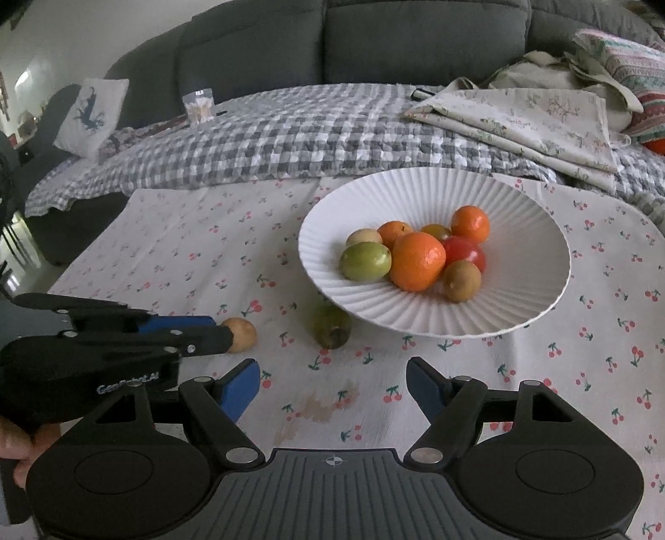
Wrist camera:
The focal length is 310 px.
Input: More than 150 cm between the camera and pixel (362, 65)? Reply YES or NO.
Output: NO.
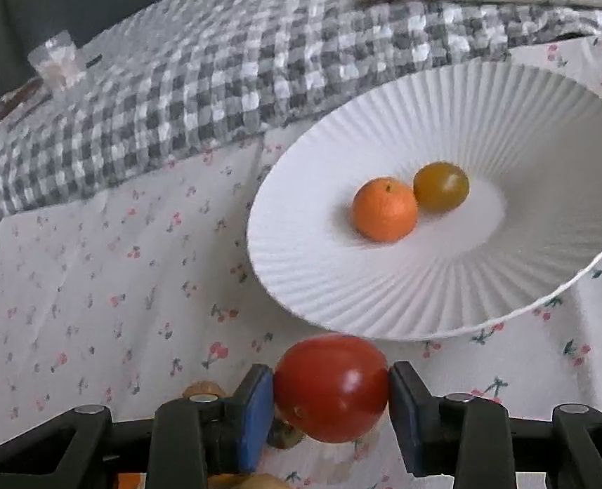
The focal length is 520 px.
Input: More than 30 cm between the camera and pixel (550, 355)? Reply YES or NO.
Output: NO.
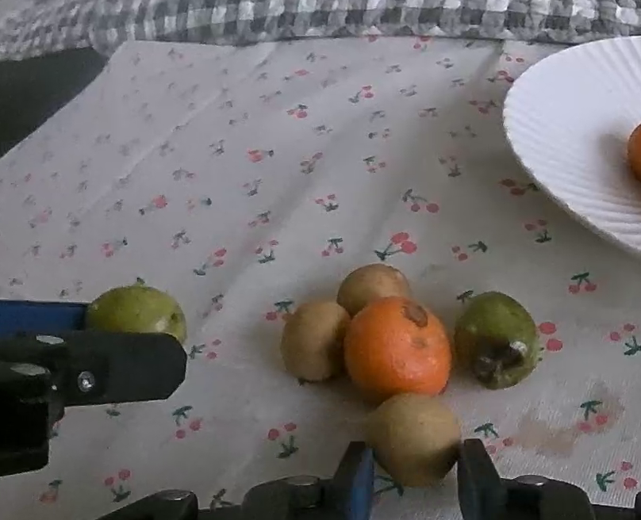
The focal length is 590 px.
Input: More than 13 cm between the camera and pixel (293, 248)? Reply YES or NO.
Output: YES.
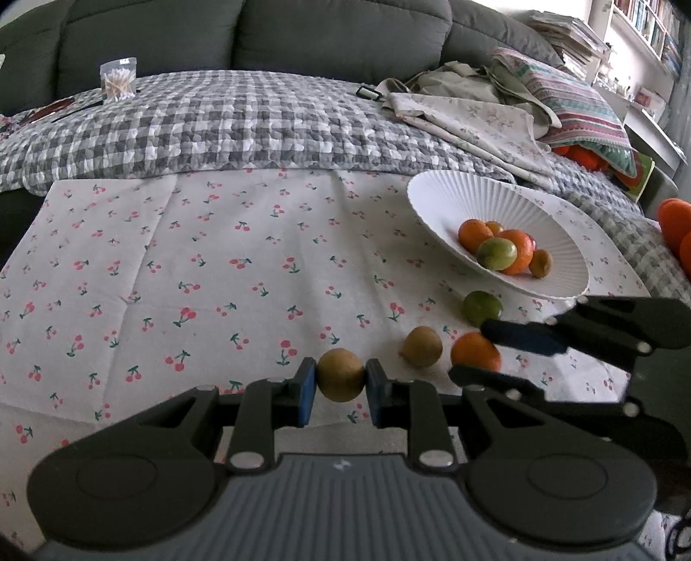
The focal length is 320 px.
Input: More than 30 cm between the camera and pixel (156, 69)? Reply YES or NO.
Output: YES.
